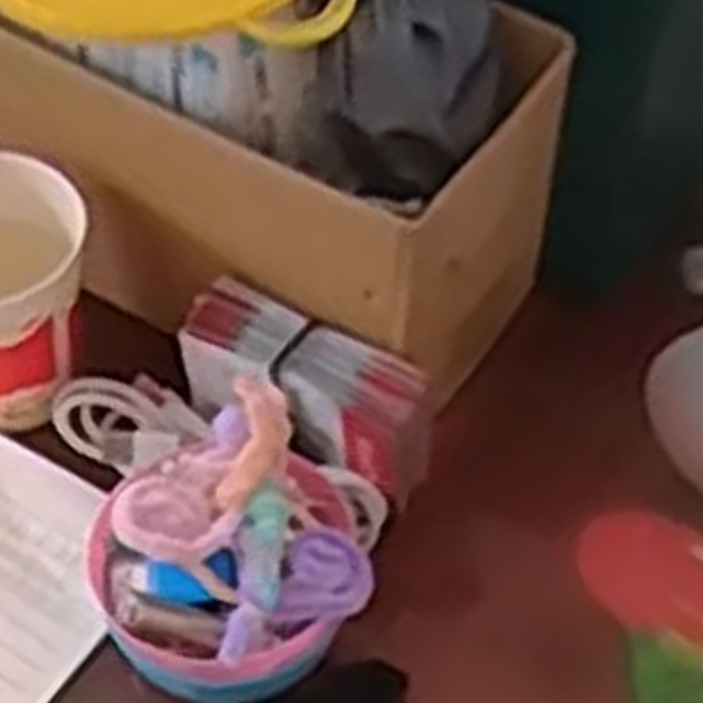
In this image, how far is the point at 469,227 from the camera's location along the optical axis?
0.58m

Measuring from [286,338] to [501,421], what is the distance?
0.10m

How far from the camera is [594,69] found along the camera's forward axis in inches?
25.15

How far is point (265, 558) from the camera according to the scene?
1.763ft

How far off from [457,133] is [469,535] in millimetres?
145

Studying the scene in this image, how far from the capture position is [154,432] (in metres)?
0.62

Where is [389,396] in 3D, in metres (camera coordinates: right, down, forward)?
(0.012, 0.015, 0.584)

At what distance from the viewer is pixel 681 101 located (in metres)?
0.67

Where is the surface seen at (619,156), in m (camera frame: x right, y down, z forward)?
(0.098, -0.071, 0.662)

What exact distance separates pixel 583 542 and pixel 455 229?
131 millimetres

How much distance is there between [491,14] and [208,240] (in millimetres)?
123

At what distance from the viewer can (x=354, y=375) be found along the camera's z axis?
59.0 cm

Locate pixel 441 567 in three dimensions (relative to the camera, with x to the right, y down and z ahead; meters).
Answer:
(0.032, 0.077, 0.615)

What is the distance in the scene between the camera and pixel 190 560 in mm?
537

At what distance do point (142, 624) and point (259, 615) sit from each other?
0.135 ft

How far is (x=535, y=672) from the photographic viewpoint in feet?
1.95

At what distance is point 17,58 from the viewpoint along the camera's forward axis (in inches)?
24.12

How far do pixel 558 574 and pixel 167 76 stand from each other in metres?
0.22

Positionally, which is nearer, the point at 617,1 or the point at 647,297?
the point at 617,1
